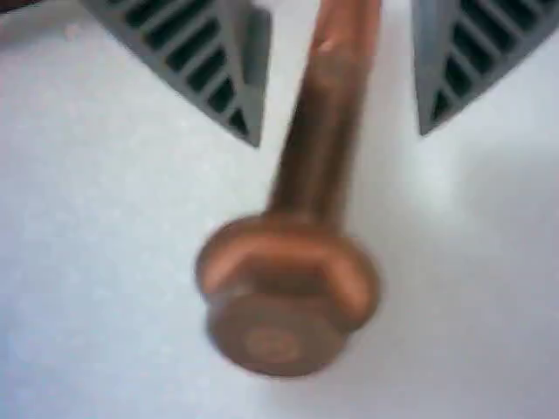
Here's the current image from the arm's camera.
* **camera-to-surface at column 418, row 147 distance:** 120 millimeters
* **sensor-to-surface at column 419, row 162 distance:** 124 millimeters
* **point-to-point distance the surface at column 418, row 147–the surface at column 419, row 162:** 6 millimeters
